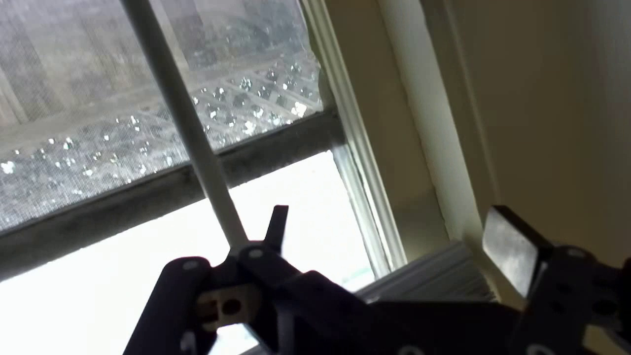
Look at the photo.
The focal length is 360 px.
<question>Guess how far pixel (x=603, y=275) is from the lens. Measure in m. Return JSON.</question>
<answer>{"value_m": 0.111}</answer>
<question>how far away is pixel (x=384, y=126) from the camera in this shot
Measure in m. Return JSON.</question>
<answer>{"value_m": 0.257}</answer>
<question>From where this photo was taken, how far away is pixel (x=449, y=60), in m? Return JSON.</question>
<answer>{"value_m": 0.217}</answer>
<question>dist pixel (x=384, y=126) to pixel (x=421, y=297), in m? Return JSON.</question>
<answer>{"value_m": 0.116}</answer>
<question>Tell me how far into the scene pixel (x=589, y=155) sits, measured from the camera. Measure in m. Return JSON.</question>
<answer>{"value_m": 0.240}</answer>
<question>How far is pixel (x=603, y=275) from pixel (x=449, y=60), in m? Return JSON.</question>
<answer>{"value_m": 0.146}</answer>
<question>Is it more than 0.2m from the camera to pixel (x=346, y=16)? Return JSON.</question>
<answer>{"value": true}</answer>
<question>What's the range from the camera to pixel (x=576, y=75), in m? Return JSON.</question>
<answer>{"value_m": 0.228}</answer>
